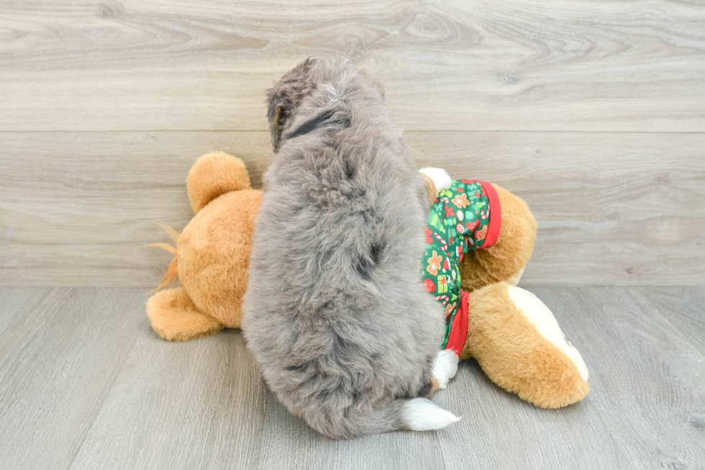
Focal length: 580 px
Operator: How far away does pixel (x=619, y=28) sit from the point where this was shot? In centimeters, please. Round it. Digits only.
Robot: 58
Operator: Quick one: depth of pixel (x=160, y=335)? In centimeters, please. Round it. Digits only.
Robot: 60
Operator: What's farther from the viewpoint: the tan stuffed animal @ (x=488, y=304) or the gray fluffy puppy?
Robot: tan stuffed animal
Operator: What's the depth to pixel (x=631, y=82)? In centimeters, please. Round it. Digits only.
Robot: 60
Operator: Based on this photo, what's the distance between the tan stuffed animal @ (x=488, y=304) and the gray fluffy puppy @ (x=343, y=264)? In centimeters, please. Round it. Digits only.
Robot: 19
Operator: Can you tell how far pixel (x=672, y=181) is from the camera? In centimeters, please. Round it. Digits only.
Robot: 64
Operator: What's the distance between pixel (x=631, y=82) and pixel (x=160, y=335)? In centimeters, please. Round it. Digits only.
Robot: 55
